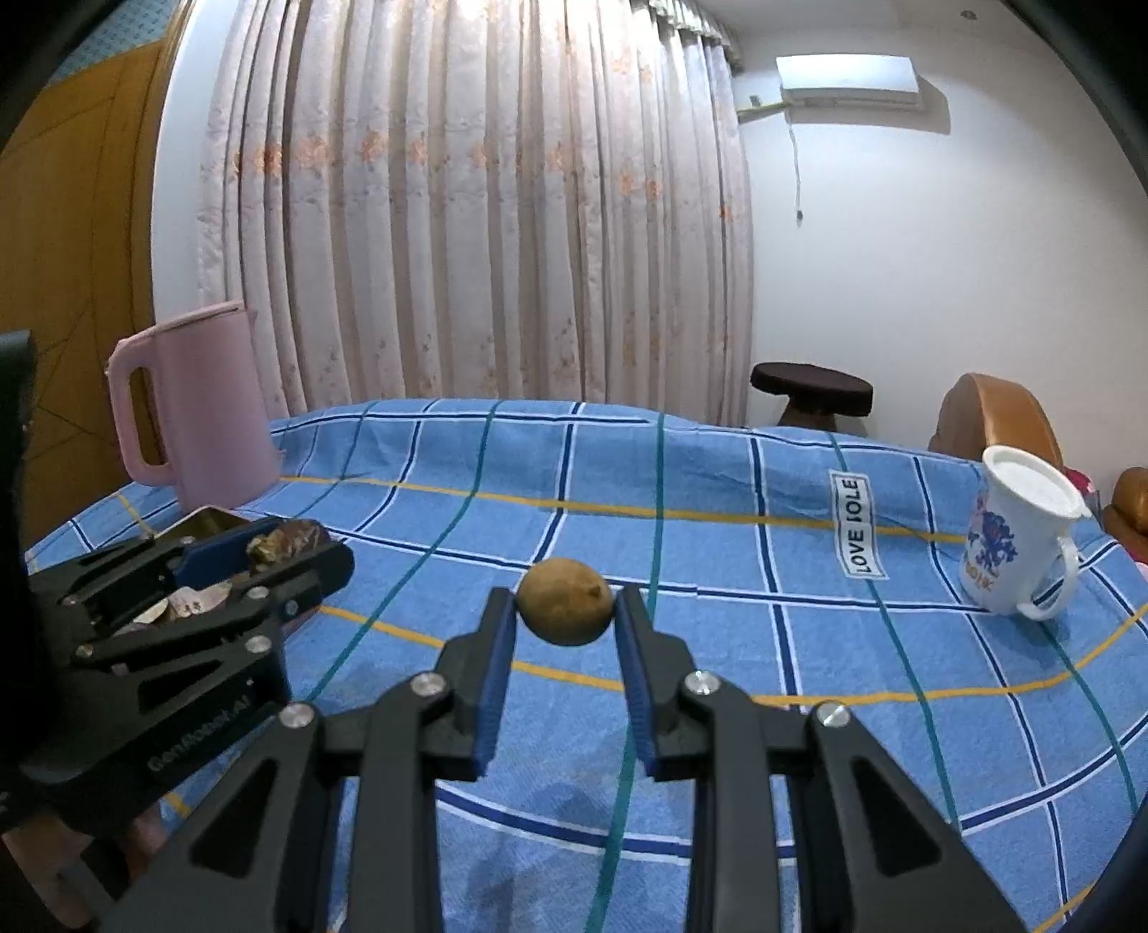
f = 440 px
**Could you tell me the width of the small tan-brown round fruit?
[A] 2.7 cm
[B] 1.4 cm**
A

